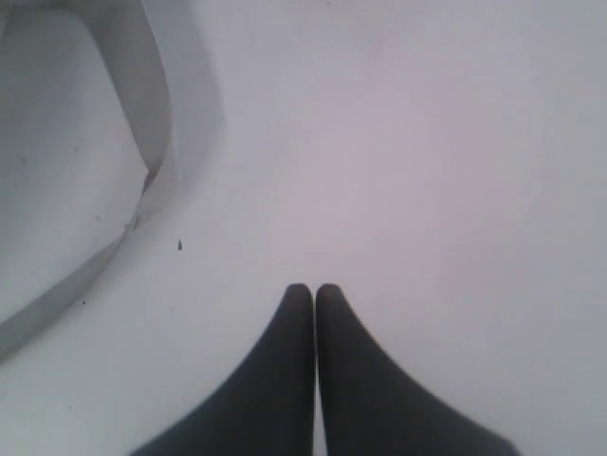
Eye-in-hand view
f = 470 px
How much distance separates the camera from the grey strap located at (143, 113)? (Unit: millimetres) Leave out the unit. 224
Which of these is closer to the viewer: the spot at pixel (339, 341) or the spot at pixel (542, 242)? spot at pixel (339, 341)
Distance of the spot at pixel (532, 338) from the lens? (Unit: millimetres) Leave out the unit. 241
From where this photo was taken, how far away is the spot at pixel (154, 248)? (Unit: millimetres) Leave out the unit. 229
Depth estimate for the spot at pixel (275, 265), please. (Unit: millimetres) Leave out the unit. 233
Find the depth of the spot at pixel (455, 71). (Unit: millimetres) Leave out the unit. 230
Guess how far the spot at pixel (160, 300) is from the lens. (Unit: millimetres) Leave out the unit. 231
